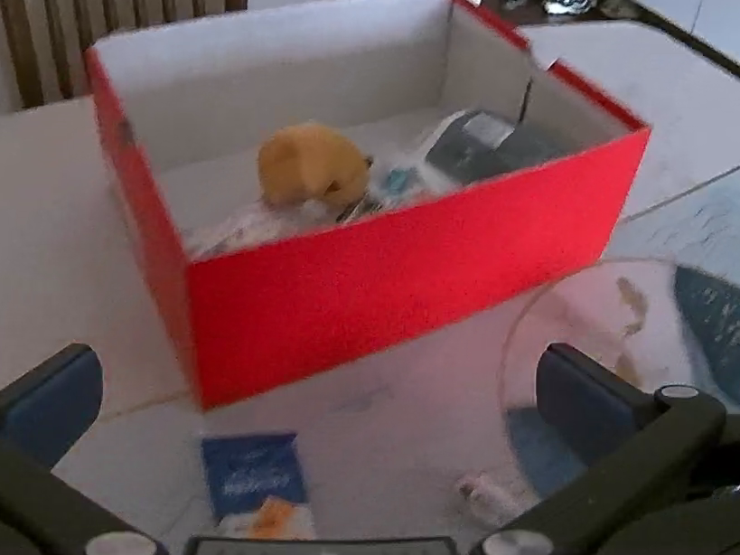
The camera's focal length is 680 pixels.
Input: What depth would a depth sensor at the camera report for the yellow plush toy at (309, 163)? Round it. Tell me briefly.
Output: Roughly 37 centimeters.
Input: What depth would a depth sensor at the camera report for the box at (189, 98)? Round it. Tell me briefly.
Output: Roughly 45 centimeters.
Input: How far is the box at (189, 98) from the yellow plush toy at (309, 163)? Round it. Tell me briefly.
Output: About 12 centimeters apart.
